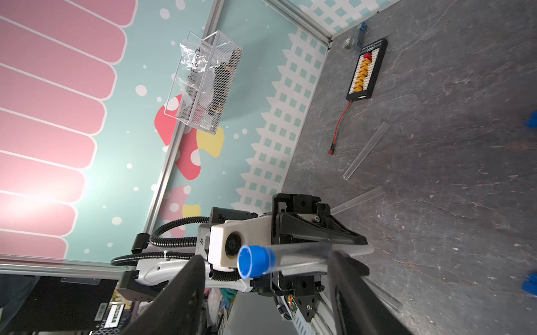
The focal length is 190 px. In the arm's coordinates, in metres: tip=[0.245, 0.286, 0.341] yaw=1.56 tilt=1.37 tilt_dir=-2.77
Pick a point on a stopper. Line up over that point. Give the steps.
Stopper: at (252, 263)
Spot straight below the gripper: (517, 304)
Gap right in the image ≈ -0.014 m
Gap up in the image ≈ 0.005 m
Image right, in the arm's axes = (cos(yaw), sin(yaw)) = (cos(1.56), sin(1.56)) = (0.011, 1.000)
Image up, in the arm's axes = (-sin(yaw), cos(yaw)) = (-1.000, 0.011)
Move = gap right × image right + gap up × image up = -0.014 × (0.011, 1.000) + 0.005 × (-1.000, 0.011) = (-0.005, -0.014) m
Goal = tip + move = (0.245, 0.286) + (-0.005, -0.014) = (0.240, 0.272) m
Length of the move = √((-0.005)² + (-0.014)²) = 0.015 m
Already lined up (within 0.02 m)? 0.015 < 0.02, so yes
